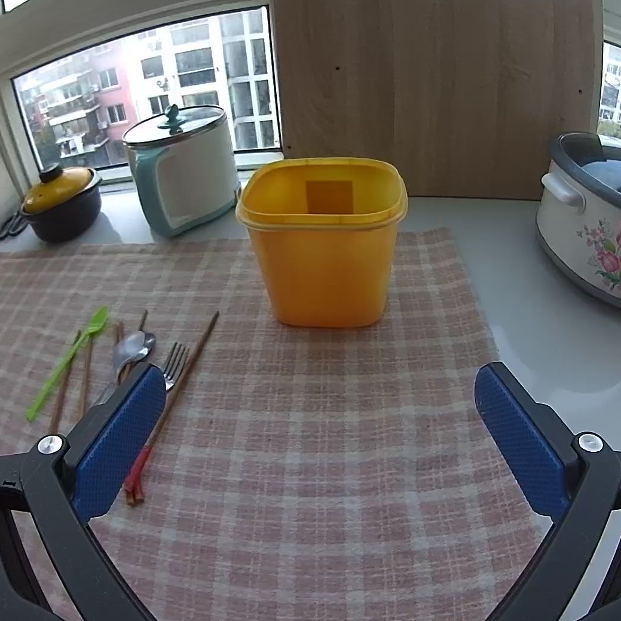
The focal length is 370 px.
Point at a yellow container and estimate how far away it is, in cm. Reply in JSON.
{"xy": [323, 220], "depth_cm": 27.7}
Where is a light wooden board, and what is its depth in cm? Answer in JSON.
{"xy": [433, 61], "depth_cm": 46.7}
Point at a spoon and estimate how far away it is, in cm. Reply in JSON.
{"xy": [97, 320], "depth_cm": 38.2}
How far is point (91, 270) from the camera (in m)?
0.465
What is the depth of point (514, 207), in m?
0.545
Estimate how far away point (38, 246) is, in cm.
52.8
